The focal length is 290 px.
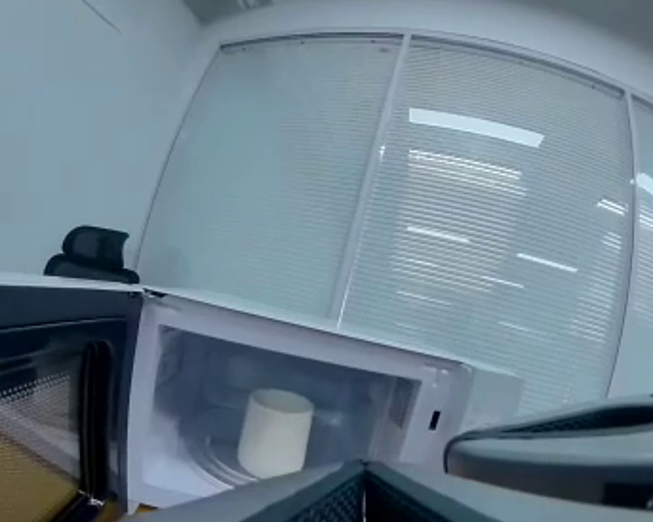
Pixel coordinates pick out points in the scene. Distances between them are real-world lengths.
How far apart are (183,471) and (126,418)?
0.360 feet

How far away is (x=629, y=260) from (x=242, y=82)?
6.760 ft

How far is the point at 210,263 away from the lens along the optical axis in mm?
1336

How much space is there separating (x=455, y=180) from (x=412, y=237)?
0.30 m

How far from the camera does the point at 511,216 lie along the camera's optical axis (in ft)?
3.23

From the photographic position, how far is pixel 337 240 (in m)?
1.17

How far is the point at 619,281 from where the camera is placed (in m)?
0.79

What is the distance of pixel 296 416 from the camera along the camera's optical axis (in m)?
0.31

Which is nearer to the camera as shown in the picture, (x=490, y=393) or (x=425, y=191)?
(x=490, y=393)

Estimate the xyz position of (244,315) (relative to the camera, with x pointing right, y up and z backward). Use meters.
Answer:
(-0.080, -0.051, -0.272)

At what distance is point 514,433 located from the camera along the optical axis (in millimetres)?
83

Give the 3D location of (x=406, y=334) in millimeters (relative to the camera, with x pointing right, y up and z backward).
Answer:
(294, -267, -1004)

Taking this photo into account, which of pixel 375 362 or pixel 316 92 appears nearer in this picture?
pixel 375 362

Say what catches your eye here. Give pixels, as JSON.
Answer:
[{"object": "glass turntable", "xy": [214, 461]}]

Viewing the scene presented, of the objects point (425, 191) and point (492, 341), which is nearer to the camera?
point (492, 341)

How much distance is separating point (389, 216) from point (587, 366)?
972 mm

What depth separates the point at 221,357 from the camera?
20.54 inches

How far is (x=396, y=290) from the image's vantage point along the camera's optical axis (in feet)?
3.45
